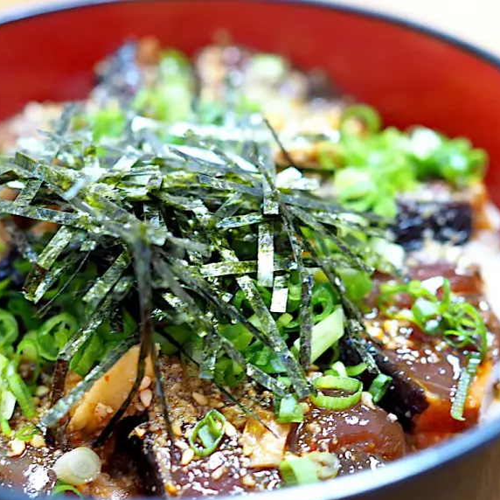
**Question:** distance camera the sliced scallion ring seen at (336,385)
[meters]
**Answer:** roughly 0.182 m

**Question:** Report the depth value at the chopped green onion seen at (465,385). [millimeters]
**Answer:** roughly 188 mm

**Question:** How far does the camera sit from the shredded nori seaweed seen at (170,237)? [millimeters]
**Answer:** roughly 175 mm

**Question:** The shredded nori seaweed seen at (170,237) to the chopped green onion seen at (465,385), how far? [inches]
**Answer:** roughly 2.0 in

